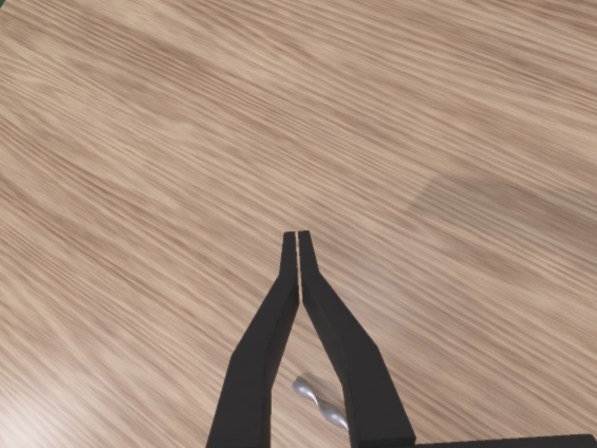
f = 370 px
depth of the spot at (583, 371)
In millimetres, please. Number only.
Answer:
169
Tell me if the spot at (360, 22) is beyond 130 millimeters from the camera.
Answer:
Yes.
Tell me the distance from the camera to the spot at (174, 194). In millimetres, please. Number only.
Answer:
219
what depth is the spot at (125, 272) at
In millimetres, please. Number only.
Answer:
217
